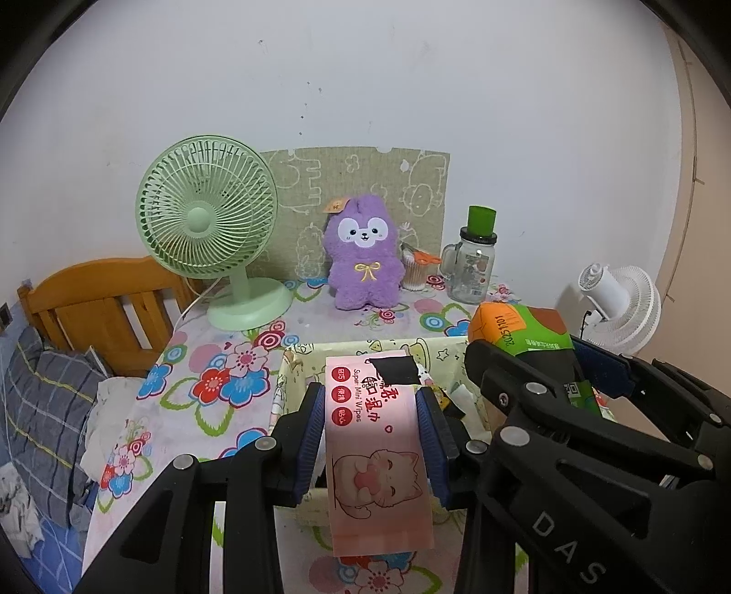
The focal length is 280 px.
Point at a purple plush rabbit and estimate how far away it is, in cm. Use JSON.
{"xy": [366, 273], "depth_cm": 48.3}
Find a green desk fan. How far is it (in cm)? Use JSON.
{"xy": [206, 197], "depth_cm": 29.2}
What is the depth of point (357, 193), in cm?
53.1
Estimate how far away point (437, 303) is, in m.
0.533
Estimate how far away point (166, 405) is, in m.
0.304
